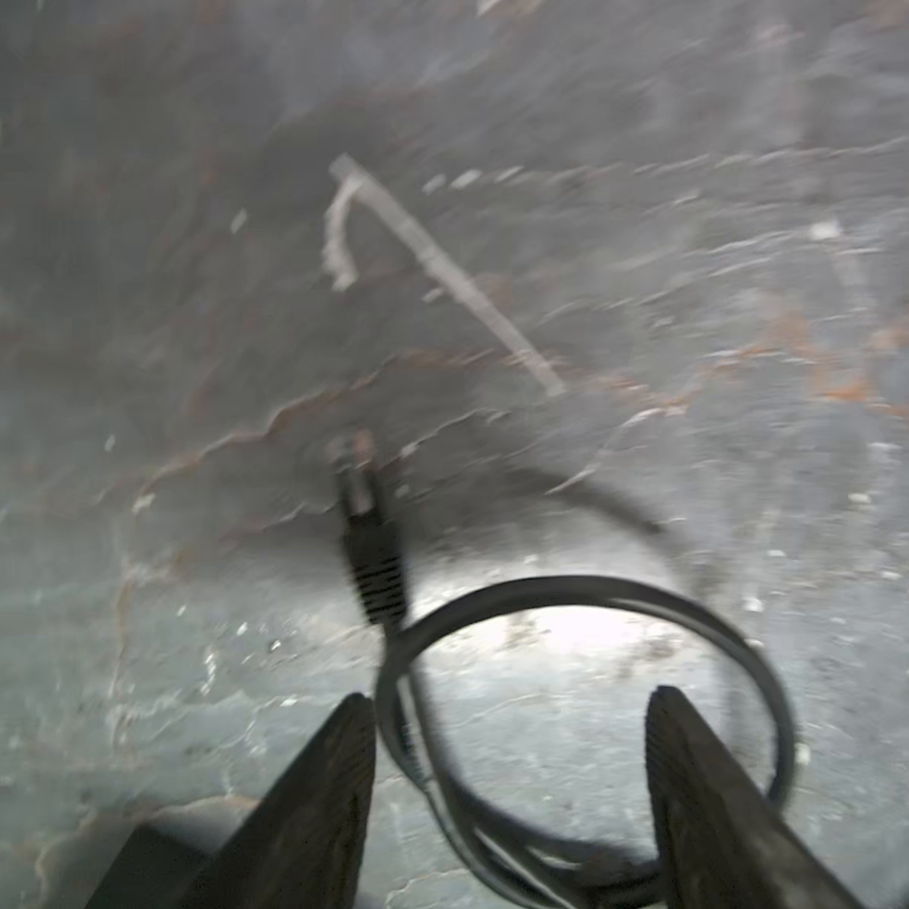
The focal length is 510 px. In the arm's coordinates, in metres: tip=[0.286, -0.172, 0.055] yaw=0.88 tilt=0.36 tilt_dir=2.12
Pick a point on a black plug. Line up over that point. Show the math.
Black plug: at (369, 546)
Spot straight below the gripper: (485, 614)
Gap right in the picture ≈ -0.028 m
Gap up in the picture ≈ 0.022 m
Picture right, in the arm's axes = (cos(yaw), sin(yaw)) = (cos(0.88), sin(0.88)) = (0.637, 0.771)
Picture up, in the arm's axes = (-sin(yaw), cos(yaw)) = (-0.771, 0.637)
Move = gap right × picture right + gap up × picture up = -0.028 × (0.637, 0.771) + 0.022 × (-0.771, 0.637) = (-0.035, -0.008) m
Goal = tip + move = (0.286, -0.172) + (-0.035, -0.008) = (0.251, -0.180) m
Length of the move = √((-0.035)² + (-0.008)²) = 0.036 m
Lined up already (within 0.02 m)? 0.036 ≥ 0.02, so no
